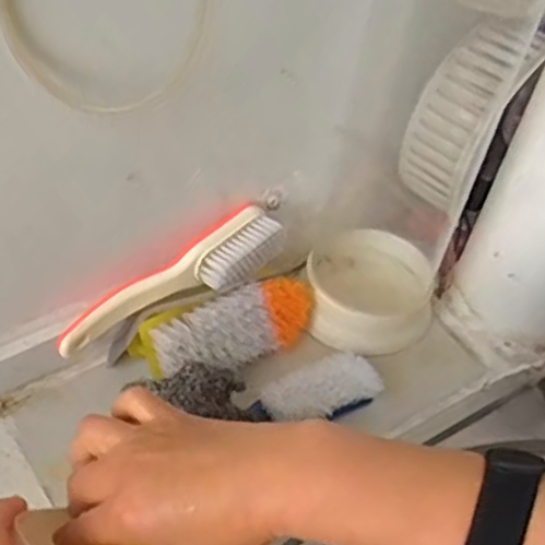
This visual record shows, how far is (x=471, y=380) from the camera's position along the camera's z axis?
2.104ft

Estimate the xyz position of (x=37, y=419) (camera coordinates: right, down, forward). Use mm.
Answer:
(-176, 109, 564)

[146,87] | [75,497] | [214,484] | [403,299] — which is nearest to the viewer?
[214,484]

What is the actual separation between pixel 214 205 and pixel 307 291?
0.330 ft

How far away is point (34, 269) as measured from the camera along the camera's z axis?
536 millimetres

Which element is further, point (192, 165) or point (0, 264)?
point (192, 165)

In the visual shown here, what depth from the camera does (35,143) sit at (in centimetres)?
47.1

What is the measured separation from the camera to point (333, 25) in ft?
1.798

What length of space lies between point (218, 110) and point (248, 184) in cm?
8.4

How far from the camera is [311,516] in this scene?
346mm

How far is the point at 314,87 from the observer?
1.917 ft

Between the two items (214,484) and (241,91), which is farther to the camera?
(241,91)

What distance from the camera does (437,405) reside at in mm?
617

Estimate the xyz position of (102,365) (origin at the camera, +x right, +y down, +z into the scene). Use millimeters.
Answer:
(-133, 72, 601)

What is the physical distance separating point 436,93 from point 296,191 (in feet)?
0.403

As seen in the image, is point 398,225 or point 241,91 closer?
point 241,91

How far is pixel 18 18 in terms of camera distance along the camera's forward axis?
16.43 inches

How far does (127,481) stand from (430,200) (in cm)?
39.2

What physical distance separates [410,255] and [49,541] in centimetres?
38.6

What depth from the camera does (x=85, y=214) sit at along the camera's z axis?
533 mm

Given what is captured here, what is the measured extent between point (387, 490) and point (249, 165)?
1.102 ft

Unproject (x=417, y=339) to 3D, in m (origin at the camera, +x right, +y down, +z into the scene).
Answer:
(0.114, 0.055, 0.653)

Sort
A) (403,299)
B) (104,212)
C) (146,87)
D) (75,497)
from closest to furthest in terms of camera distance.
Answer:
(75,497) < (146,87) < (104,212) < (403,299)
